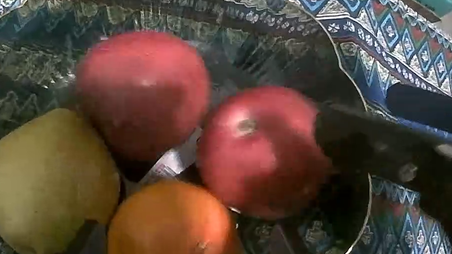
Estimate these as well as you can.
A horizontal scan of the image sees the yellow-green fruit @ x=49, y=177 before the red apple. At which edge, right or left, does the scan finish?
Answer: Right
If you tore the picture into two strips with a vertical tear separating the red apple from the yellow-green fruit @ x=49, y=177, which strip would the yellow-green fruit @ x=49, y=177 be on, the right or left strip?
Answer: Left
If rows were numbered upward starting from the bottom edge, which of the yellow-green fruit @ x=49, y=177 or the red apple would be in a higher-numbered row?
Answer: The red apple
